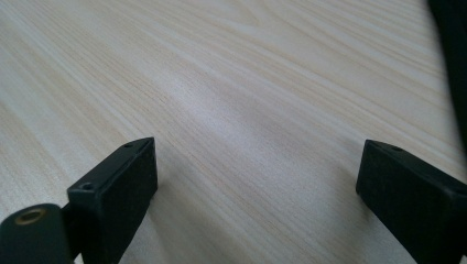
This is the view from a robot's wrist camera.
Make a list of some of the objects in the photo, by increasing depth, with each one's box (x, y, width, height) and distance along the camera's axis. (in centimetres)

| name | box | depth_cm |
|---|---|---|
| black object | [0, 138, 158, 126] | 6.2 |
| black object | [357, 0, 110, 264] | 7.0 |

